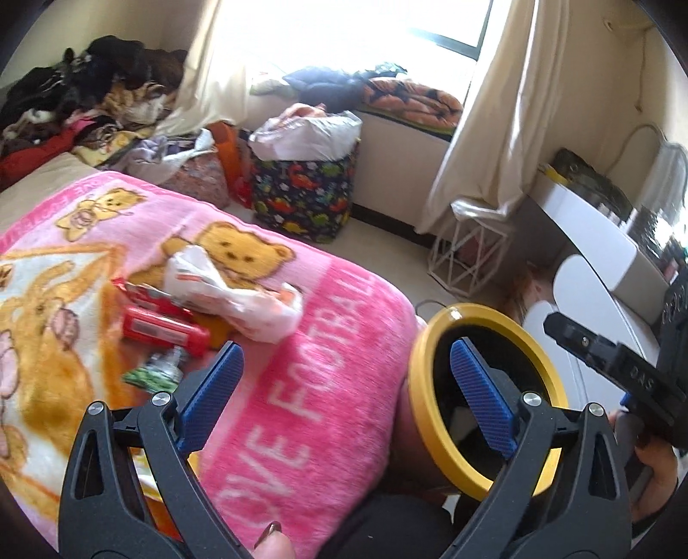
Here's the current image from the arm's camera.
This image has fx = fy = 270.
Is the green packet at 152,374 more remote from the camera than the pink bear-print blanket at 301,387? Reply YES or NO. Answer: NO.
Say the depth of the red wrapper at 163,331. Reply in plain English. Answer: Measured from the camera, the red wrapper at 163,331 is 20.7 cm away.
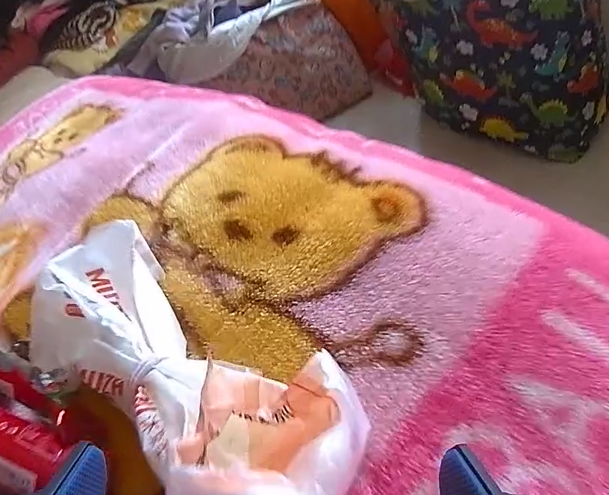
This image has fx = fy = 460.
Is the surface at 274,247 more remote from the camera than the surface at 563,340? Reply YES or NO. Answer: YES.
Say the depth of the pink bear-print blanket at 425,360. Reply in plain English. Answer: Measured from the camera, the pink bear-print blanket at 425,360 is 16.7 cm away.
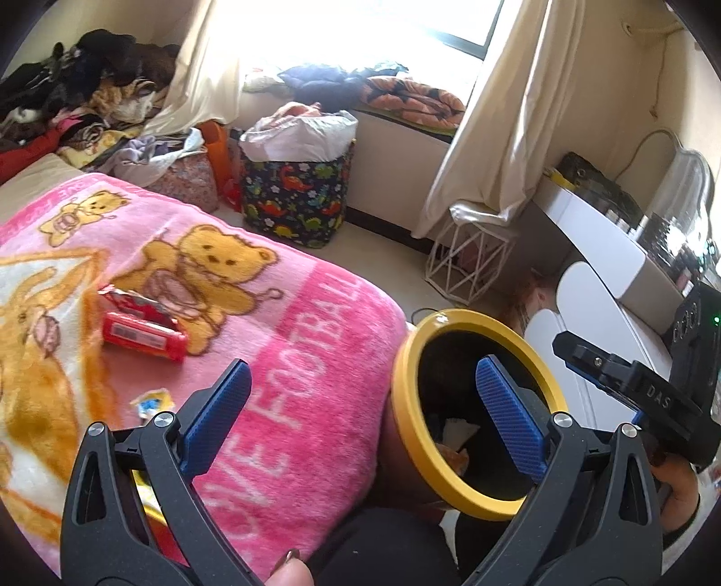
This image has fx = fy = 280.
Is the surface at 360,181 more remote from the camera than the red flat snack packet at 142,334? Reply YES or NO. Answer: YES.
Say the depth of the surface at 189,317. Reply in plain English. Answer: Measured from the camera, the surface at 189,317 is 27.3 cm away.
